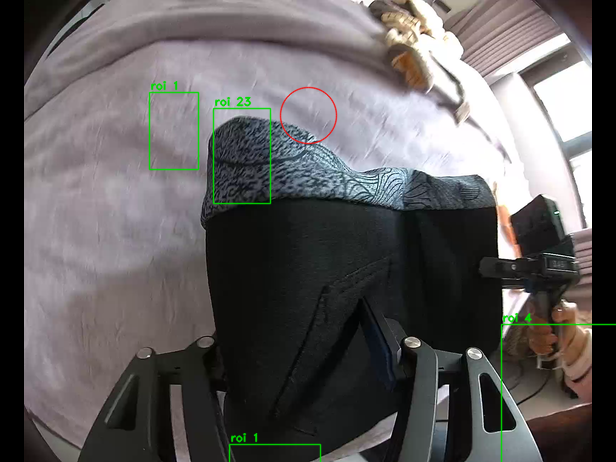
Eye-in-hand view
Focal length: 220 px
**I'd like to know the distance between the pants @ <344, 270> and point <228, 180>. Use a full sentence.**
Measured in 3D, the distance from the pants @ <344, 270> to point <228, 180> is 7.7 cm.

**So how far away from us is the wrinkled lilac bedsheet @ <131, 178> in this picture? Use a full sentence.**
From the lens, the wrinkled lilac bedsheet @ <131, 178> is about 15.3 cm away.

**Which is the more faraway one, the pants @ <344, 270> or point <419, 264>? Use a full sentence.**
In this photo, of the pants @ <344, 270> and point <419, 264>, the more distant one is point <419, 264>.

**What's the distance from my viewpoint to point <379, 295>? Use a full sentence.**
The distance between the lens and point <379, 295> is 13.2 cm.

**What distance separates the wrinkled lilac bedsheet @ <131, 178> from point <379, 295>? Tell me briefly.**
Straight-line distance, the wrinkled lilac bedsheet @ <131, 178> to point <379, 295>: 23.8 cm.

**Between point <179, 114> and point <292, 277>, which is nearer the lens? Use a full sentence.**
Between point <179, 114> and point <292, 277>, the nearer to the camera turns out to be point <292, 277>.

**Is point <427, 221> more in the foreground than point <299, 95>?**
yes

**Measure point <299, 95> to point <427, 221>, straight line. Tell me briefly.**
Straight-line distance, point <299, 95> to point <427, 221>: 21.8 cm.

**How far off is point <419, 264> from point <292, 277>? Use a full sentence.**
The real-world distance between point <292, 277> and point <419, 264> is approximately 11.5 cm.

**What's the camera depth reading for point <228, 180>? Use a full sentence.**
From where the picture was taken, point <228, 180> is about 10.0 cm away.

